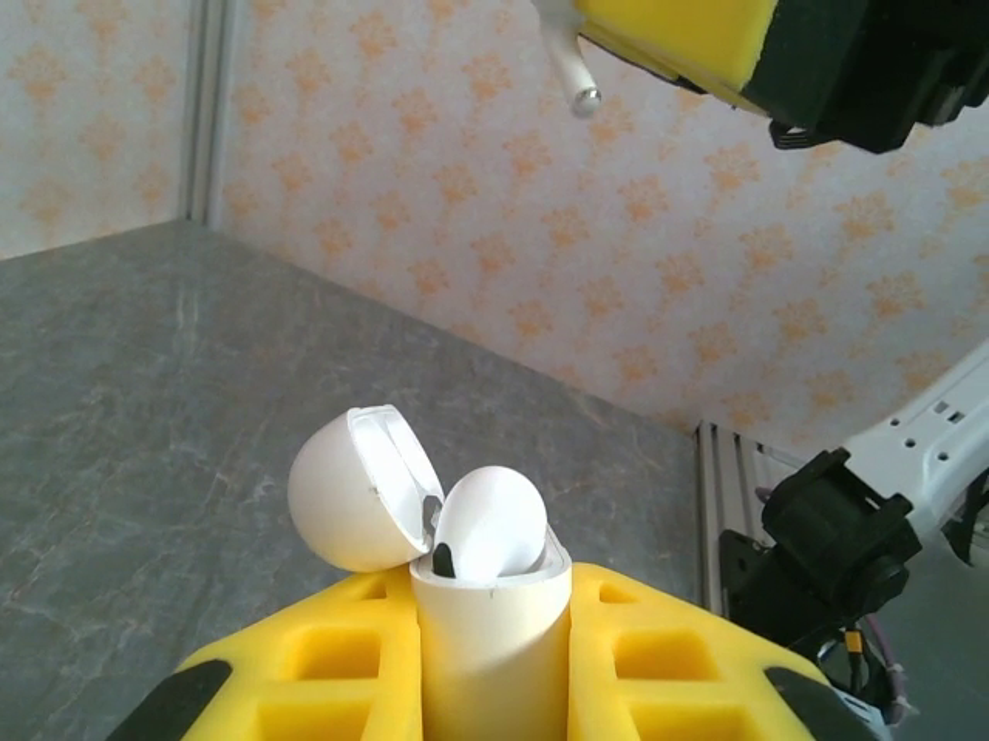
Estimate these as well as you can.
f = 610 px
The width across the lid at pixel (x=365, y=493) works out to 20 millimetres.
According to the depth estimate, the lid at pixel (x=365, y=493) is 70 millimetres from the camera.
